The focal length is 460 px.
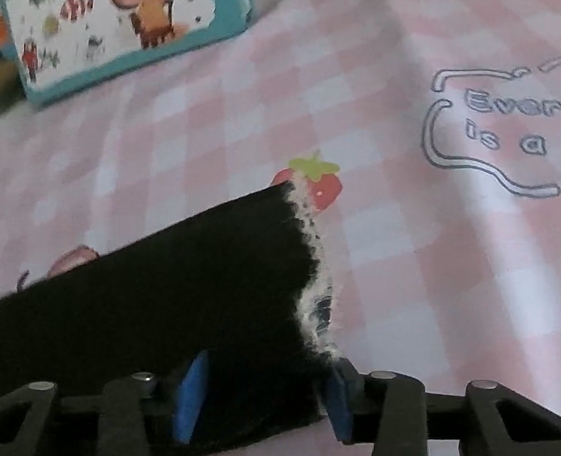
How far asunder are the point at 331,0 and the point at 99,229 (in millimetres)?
229

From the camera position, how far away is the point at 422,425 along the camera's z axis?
73 millimetres

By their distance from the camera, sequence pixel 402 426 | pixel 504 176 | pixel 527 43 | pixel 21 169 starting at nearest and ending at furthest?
pixel 402 426 → pixel 504 176 → pixel 527 43 → pixel 21 169

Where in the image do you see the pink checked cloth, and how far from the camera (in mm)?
[461, 268], 163 mm

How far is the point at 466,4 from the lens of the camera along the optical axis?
262 millimetres

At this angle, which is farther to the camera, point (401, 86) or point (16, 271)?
point (16, 271)

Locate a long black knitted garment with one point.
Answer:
(151, 305)

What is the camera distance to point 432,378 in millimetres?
146

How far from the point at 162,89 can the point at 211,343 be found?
0.766 ft

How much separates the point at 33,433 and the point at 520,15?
1.011ft

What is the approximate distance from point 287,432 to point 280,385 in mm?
22

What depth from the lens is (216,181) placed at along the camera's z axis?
24.3 centimetres

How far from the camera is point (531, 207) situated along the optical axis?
6.60 inches

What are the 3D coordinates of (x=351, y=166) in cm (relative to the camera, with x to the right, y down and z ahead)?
(3.3, -2.9, 21.5)

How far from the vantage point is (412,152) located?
0.671 feet

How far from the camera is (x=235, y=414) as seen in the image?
0.149 meters

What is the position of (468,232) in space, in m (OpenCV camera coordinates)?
(0.072, 0.001, 0.168)

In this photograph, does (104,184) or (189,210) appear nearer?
(189,210)

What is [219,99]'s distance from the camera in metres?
0.287
